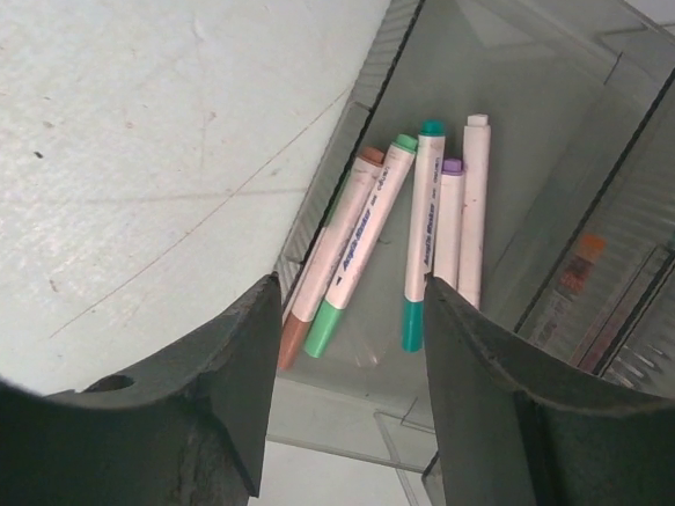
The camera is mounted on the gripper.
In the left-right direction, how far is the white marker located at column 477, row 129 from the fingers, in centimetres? 6 centimetres to the right
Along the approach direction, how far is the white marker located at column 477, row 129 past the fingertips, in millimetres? 110 millimetres
